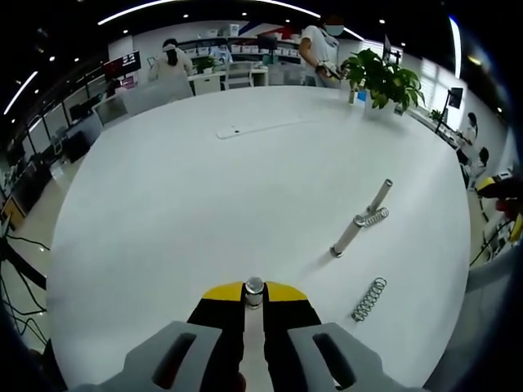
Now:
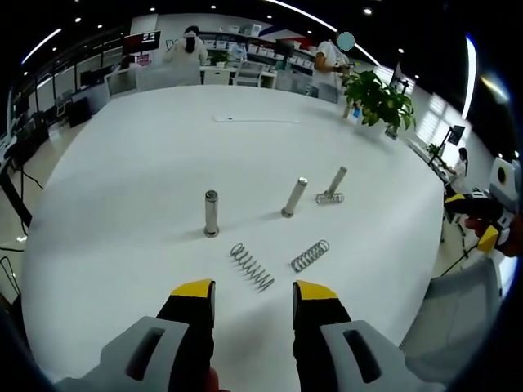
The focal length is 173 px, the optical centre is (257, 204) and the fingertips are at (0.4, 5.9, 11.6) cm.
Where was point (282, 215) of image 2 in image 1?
[331, 255]
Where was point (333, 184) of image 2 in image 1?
[375, 201]
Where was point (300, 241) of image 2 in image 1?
[355, 284]
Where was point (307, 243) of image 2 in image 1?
[364, 286]
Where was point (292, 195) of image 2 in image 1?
[345, 235]
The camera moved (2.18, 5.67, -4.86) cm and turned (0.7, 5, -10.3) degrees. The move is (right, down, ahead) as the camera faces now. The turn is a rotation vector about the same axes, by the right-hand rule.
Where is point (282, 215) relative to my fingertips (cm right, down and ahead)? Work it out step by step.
In image 1: (331, 255)
Lens distortion: too large to triangulate
Depth ≈ 22.4 cm
Right of the camera = (x - centre x) * depth / focal length = (282 - 257) * 22.4 / 173 = 3.2 cm
Down from the camera = (y - centre y) * depth / focal length = (215 - 204) * 22.4 / 173 = 1.4 cm
Offset = (right, down, depth) - fingertips = (3.2, 1.4, 22.4) - (0.4, 5.9, 11.6) = (2.8, -4.5, 10.8) cm
Between the fingers? no
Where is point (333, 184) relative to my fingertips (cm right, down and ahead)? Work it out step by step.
In image 1: (375, 201)
Lens distortion: too large to triangulate
Depth ≈ 25.5 cm
Right of the camera ≈ 12.1 cm
Down from the camera ≈ -3.0 cm
Offset = (right, down, depth) - fingertips = (12.1, -3.0, 25.5) - (0.4, 5.9, 11.6) = (11.7, -8.9, 13.9) cm
Between the fingers? no
